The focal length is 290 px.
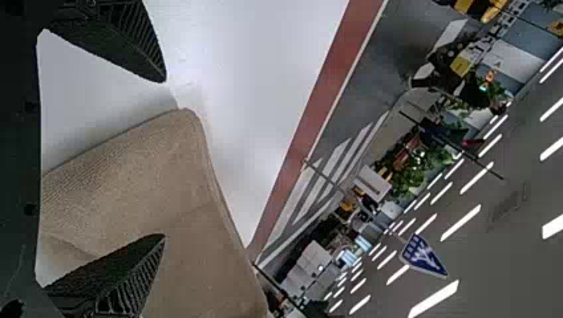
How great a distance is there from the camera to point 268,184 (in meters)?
0.693

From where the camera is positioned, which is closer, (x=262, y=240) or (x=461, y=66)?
(x=262, y=240)

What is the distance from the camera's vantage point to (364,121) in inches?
205.52

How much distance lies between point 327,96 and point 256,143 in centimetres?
265.4

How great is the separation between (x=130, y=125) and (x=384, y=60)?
13.191 ft

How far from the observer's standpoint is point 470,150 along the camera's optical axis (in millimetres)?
5867

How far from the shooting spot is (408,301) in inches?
224.52

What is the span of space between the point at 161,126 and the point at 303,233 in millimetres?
8215

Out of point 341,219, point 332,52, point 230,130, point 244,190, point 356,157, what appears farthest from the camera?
point 341,219

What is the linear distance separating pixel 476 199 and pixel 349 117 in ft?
15.542

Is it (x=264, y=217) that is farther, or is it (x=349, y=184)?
(x=349, y=184)

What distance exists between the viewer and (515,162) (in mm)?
6277

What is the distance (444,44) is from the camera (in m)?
6.504

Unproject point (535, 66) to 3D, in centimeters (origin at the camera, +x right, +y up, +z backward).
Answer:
(1054.2, 378.4, -1181.6)

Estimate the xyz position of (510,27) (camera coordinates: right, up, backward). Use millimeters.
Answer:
(9533, 5460, -11858)

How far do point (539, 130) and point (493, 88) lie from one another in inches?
82.43

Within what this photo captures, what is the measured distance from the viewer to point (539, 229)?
360.6cm

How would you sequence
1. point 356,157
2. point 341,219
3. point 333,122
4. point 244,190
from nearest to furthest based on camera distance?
1. point 244,190
2. point 333,122
3. point 356,157
4. point 341,219

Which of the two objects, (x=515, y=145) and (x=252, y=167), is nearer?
(x=252, y=167)

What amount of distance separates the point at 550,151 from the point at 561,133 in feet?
2.128

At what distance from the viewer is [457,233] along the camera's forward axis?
6.221m

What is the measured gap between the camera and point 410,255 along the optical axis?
3.068 m

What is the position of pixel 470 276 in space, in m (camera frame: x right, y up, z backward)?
(2.880, -1.810, -4.337)
